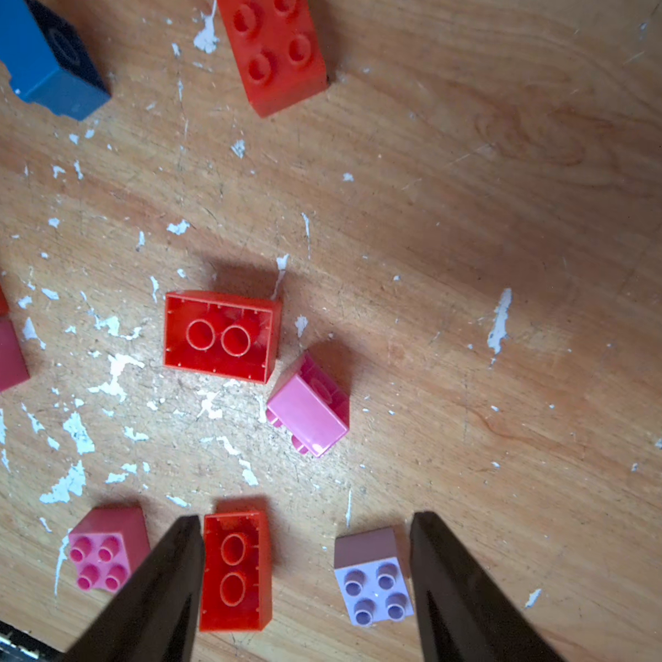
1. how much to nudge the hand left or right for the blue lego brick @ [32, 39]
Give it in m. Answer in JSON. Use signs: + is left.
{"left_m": 0.105}
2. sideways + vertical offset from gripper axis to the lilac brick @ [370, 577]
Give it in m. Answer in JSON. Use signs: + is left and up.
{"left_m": -0.030, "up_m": -0.097}
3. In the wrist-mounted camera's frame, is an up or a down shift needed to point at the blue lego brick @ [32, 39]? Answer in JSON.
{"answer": "up"}
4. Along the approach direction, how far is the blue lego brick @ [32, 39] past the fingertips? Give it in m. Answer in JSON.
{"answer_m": 0.105}
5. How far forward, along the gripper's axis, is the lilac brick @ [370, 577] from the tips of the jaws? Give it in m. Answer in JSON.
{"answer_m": 0.047}
